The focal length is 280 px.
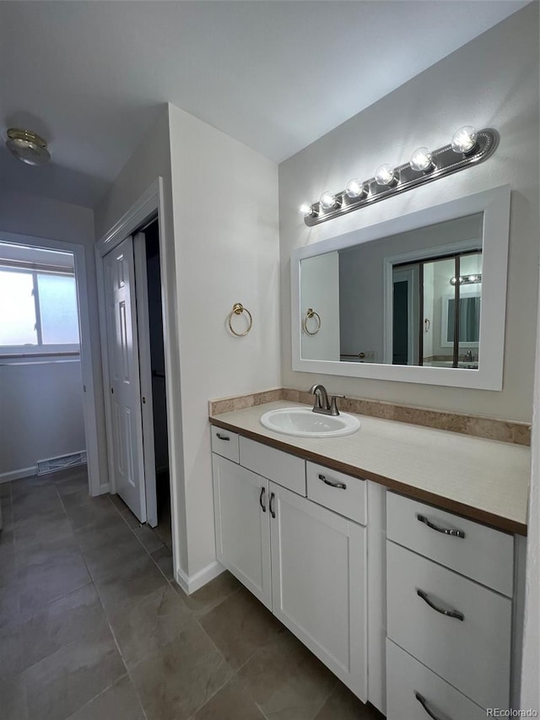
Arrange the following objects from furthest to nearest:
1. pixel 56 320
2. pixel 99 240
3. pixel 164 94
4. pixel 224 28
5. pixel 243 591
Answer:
pixel 56 320
pixel 99 240
pixel 243 591
pixel 164 94
pixel 224 28

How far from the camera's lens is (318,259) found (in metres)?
1.68

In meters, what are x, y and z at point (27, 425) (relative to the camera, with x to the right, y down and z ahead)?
(-2.45, 0.66, 2.85)

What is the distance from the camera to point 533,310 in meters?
0.98

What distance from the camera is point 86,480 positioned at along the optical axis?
274 centimetres

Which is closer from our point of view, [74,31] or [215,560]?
[74,31]

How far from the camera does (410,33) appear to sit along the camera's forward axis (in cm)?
105

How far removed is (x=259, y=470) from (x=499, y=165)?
1.52 m

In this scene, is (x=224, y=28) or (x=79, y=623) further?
(x=79, y=623)

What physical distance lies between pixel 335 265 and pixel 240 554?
1608 mm

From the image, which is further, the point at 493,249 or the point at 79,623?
the point at 79,623

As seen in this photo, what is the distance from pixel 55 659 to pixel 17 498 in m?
1.78

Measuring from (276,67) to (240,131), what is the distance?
1.37 ft

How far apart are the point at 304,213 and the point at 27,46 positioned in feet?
4.28

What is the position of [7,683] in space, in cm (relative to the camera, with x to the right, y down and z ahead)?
(-102, 126, 110)

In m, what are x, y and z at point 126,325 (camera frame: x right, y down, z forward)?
(-1.03, -0.25, 2.02)

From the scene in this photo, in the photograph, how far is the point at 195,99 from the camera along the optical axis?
1.32 meters

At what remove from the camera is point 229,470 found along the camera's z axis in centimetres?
144

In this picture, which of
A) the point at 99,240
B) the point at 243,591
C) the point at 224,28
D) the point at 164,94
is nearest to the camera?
the point at 224,28

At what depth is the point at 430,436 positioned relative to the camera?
3.82ft

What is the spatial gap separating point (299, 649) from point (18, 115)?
9.15 ft

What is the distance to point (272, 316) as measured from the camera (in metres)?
1.85

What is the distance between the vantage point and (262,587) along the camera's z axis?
1306 mm
